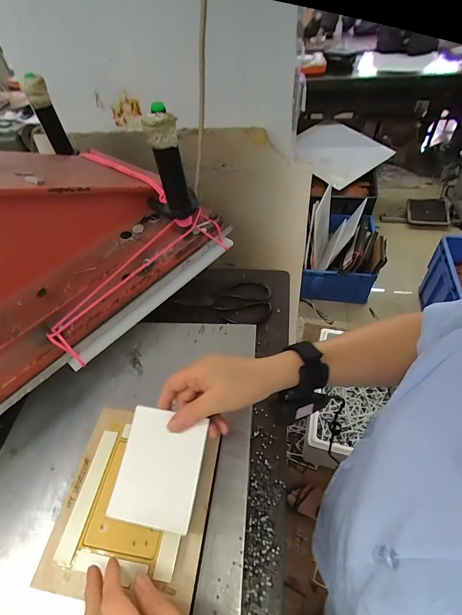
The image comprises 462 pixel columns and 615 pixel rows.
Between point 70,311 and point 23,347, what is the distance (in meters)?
0.067

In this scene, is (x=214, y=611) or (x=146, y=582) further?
(x=214, y=611)

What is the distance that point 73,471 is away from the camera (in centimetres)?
38.8

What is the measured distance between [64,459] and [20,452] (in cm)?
6.3

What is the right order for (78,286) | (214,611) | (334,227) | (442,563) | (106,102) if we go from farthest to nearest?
(334,227) → (106,102) → (78,286) → (214,611) → (442,563)

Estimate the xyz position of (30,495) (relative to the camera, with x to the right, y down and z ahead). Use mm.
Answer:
(-235, 220, 375)

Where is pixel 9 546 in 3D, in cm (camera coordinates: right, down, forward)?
(-23.6, 25.6, 34.2)

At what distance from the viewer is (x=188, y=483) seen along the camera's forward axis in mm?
327

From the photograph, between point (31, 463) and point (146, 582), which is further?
point (31, 463)

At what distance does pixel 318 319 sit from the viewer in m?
1.857

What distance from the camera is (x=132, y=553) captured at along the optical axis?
31.0 cm

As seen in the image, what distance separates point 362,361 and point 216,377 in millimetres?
169

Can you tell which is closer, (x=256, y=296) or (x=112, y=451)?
(x=112, y=451)

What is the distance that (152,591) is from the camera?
0.861 feet

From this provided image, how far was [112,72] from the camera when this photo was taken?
590 millimetres

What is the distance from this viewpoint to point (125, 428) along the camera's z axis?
388mm

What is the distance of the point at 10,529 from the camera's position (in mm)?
353

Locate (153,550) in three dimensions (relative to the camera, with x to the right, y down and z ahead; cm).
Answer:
(-7.6, 23.6, 31.0)

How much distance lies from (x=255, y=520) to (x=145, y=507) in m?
0.129

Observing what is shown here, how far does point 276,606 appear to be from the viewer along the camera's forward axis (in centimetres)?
31.6

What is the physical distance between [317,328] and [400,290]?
26.49 inches

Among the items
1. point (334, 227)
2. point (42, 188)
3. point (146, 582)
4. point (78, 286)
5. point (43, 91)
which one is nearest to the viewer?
point (146, 582)

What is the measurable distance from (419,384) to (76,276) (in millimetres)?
427
